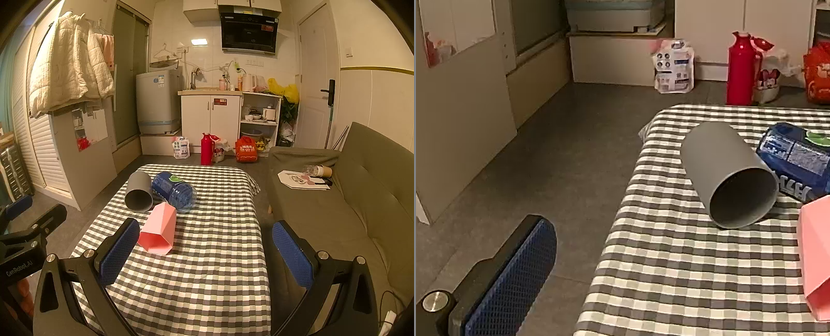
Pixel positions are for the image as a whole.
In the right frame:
depth separation pixel column 726, row 174 to pixel column 513, row 19: 123 centimeters
pixel column 547, row 310 camera distance: 90 centimeters
the blue plastic bottle at column 815, row 161 depth estimate: 34 centimeters
pixel column 584, row 327 distance from lens: 29 centimeters
pixel column 453, row 127 depth from viewpoint: 124 centimeters
3D distance between pixel column 666, row 320 and the blue plastic bottle at column 815, row 161: 20 centimeters
viewer distance to pixel column 666, row 320: 29 centimeters
